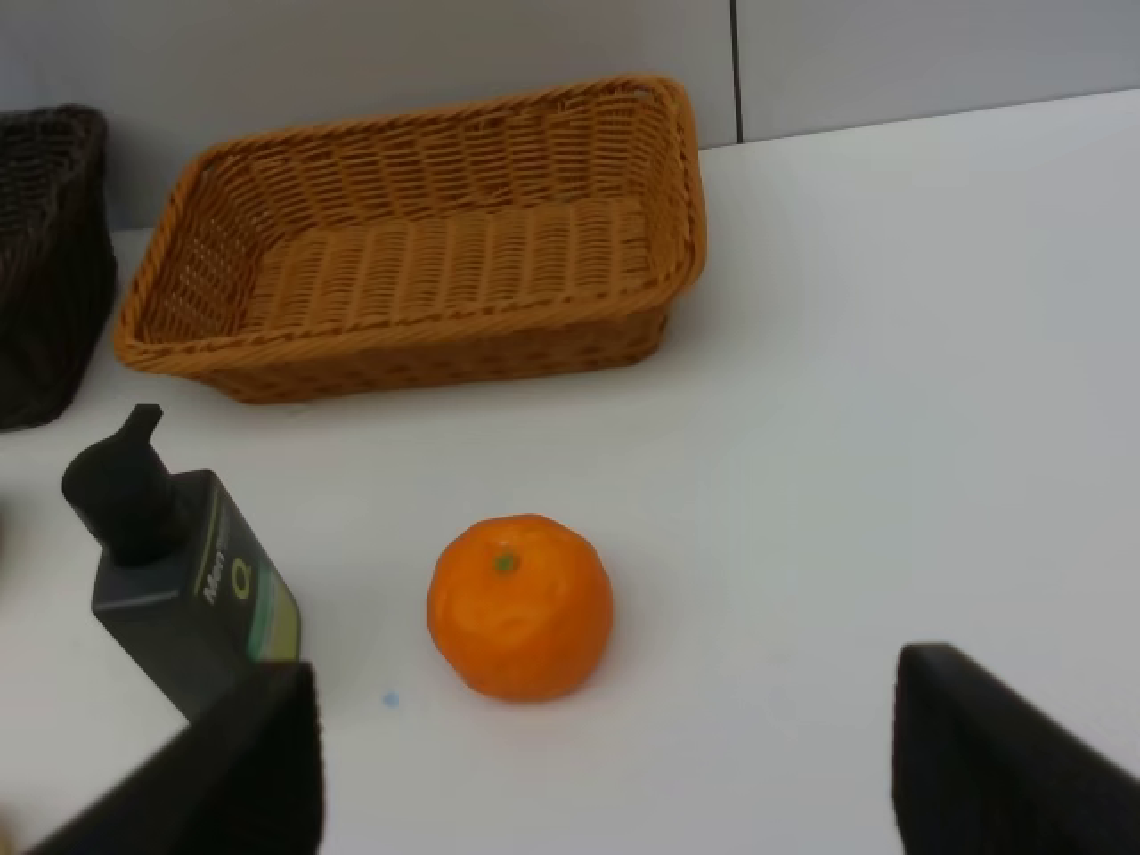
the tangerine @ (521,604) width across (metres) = 0.07
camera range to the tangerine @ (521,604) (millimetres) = 390
